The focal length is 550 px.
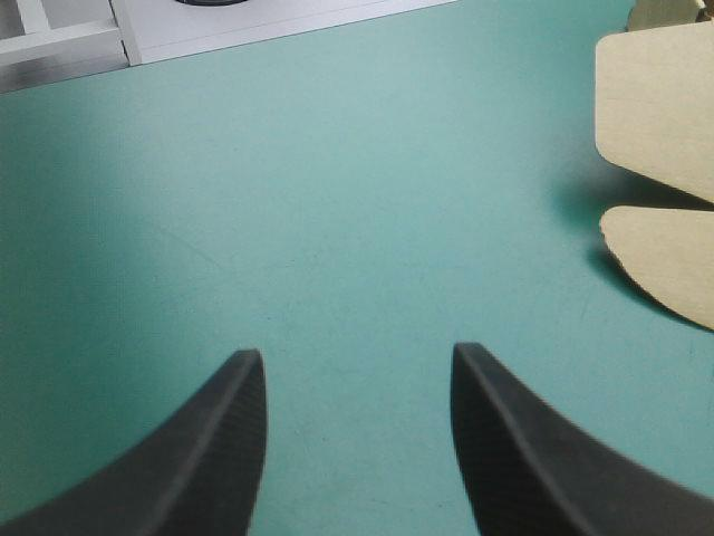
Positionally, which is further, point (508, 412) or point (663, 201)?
point (663, 201)

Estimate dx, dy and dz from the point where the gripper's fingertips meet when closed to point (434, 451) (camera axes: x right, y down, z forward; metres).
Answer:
(0.044, 0.086, 0.188)

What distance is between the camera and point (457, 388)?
0.11m

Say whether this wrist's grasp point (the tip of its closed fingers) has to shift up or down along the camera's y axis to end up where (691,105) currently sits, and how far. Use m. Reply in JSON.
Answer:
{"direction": "up", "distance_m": 0.120}

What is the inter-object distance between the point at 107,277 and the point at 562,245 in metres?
0.33

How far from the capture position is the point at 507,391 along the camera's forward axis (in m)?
0.09

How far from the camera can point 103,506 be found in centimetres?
6.5

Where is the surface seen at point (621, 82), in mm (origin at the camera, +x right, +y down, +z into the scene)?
(185, -109, 382)

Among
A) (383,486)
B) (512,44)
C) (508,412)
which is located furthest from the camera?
(512,44)

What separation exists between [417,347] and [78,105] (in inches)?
16.01

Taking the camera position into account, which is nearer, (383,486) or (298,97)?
(383,486)

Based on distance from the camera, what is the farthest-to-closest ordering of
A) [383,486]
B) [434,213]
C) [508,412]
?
[434,213], [383,486], [508,412]

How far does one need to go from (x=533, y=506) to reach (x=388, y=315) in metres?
0.30

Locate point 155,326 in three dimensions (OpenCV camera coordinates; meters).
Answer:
(-0.129, 0.056, 0.363)

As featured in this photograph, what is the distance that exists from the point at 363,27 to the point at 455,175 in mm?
276

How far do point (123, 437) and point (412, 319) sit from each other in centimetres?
18.6

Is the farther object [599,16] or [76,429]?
[599,16]

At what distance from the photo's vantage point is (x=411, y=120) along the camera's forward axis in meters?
0.52

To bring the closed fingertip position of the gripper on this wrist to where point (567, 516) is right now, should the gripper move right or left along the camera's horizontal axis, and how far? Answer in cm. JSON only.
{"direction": "right", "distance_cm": 2.2}

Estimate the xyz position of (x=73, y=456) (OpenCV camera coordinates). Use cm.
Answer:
(-15.3, 11.8, 30.5)

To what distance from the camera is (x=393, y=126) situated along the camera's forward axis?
0.52 meters

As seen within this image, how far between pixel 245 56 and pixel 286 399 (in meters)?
0.41

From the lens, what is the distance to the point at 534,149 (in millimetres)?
494

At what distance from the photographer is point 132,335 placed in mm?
358

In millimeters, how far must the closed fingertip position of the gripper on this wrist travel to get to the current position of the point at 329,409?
216

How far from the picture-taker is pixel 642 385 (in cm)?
33.5

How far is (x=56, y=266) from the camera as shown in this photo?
39.7 cm
